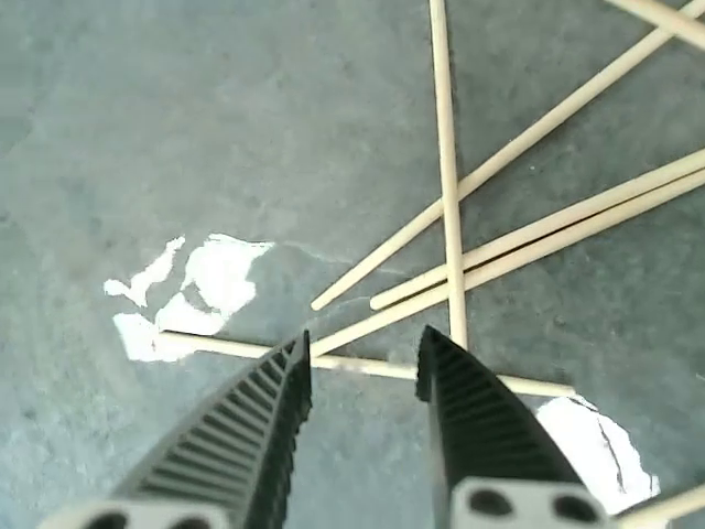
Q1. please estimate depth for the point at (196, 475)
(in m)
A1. 0.083 meters

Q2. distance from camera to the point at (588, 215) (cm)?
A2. 17.3 centimeters

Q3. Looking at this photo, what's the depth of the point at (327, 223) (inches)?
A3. 8.6 inches

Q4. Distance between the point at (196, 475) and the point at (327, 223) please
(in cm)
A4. 14.7 centimeters

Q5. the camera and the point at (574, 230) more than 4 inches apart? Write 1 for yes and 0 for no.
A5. 1

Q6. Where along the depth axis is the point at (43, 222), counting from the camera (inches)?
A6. 11.4 inches

